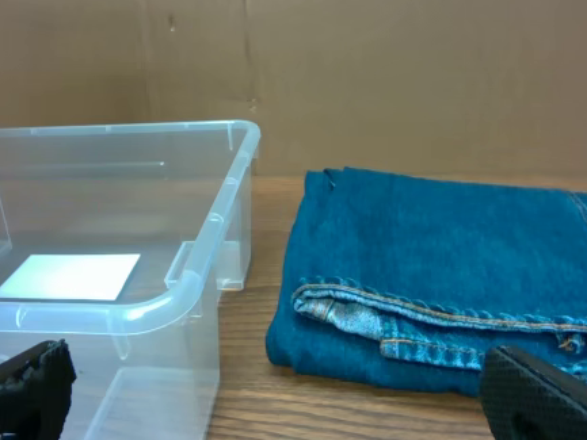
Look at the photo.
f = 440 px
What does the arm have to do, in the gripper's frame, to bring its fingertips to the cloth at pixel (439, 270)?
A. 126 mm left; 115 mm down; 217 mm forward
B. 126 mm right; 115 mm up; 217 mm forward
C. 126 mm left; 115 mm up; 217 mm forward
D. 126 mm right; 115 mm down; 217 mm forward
D
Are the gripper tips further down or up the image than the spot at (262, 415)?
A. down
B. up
B
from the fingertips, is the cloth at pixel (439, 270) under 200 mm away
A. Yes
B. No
B
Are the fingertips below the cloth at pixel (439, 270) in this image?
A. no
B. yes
B
